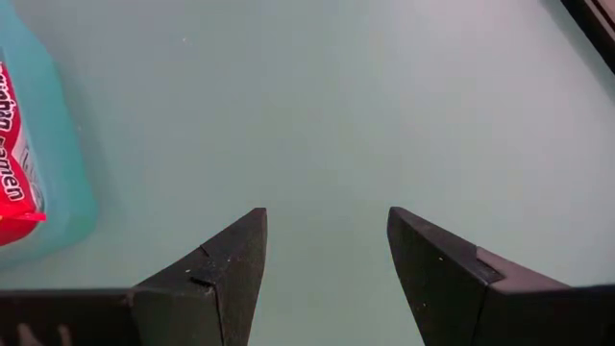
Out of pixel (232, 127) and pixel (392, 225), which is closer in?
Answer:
Closer: pixel (392, 225)
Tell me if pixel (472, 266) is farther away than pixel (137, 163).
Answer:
no
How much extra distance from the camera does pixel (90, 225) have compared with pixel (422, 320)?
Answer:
14.1 centimeters behind.
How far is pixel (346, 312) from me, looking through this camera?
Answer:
Around 23.0 centimeters.
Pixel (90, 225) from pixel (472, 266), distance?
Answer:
My estimate is 25.1 centimeters.
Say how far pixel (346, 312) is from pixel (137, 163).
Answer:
About 19.6 centimeters, straight-line.
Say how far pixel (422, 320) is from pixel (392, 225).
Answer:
Somewhere around 3.0 centimeters.
